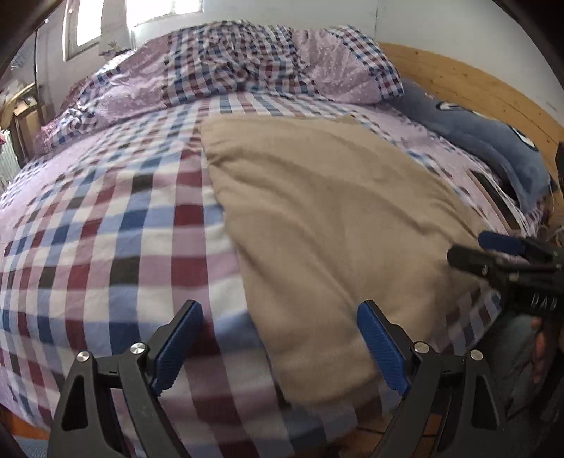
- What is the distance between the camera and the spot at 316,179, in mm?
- Somewhere near 174 mm.
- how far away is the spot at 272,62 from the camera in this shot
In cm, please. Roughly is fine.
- 59 cm from the camera.
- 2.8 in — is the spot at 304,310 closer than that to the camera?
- nope
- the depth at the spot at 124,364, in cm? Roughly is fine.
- It's about 6 cm away.
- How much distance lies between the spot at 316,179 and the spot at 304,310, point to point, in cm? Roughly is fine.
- 11 cm
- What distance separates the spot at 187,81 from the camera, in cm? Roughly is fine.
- 50 cm, roughly.
